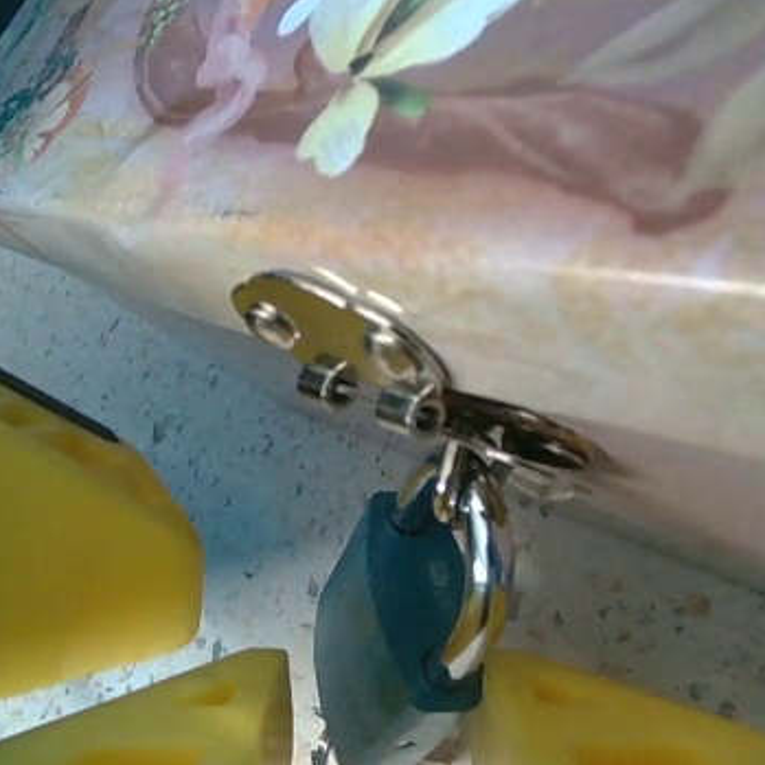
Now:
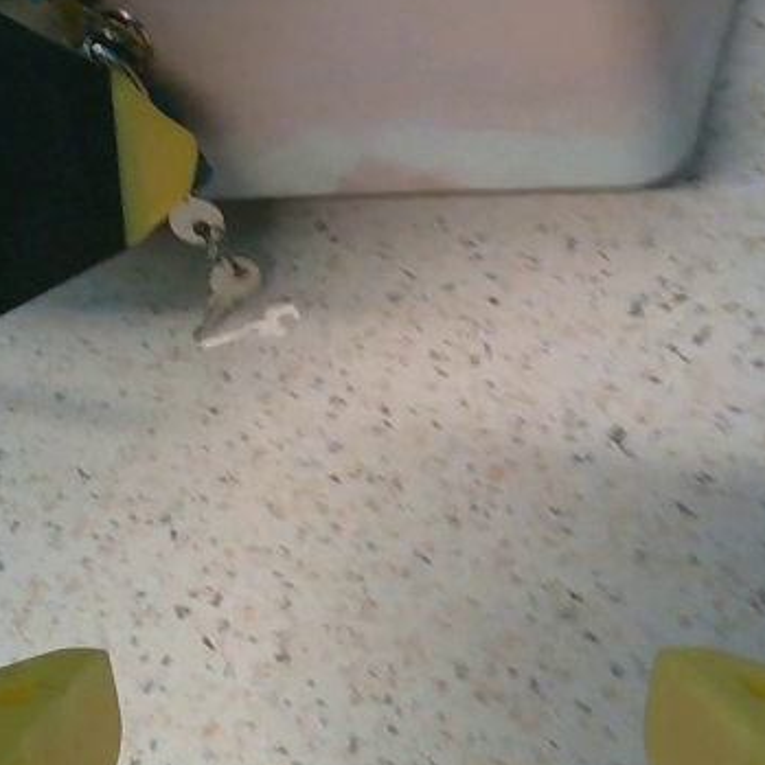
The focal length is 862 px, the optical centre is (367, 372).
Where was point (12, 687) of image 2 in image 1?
on the gripper
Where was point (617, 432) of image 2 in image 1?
out of view
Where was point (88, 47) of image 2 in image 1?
moved
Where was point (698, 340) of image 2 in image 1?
out of view
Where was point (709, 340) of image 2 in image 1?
out of view
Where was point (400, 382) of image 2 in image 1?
out of view
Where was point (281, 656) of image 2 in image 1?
out of view
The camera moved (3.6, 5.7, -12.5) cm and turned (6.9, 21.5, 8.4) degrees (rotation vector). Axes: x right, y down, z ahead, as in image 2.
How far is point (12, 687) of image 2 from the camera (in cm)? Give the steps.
Same point in image 1: it moves with the camera, so can't triangulate
Estimated depth ≈ 8.2 cm
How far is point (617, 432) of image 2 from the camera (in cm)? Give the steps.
Same point in image 1: out of view, so can't triangulate
Estimated depth ≈ 18.0 cm
